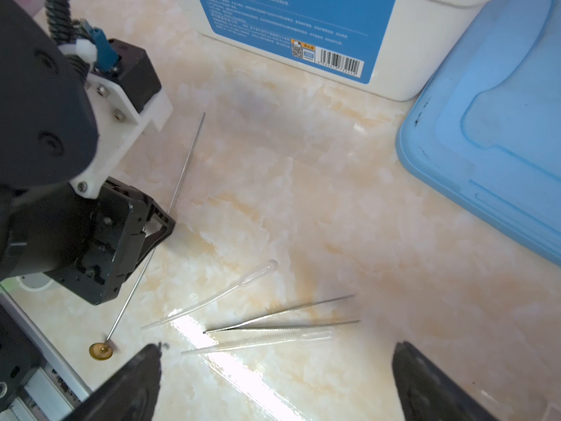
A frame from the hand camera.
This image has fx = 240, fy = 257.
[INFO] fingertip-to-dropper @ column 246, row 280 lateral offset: 2.5 cm to the left.
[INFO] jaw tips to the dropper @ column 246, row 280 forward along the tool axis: 12.1 cm.
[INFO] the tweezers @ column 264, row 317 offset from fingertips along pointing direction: 9.7 cm.
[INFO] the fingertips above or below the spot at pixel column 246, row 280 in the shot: Below.
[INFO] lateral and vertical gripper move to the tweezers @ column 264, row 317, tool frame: 0.9 cm to the left, then 8.6 cm down.
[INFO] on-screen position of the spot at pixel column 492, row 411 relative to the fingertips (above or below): Below.
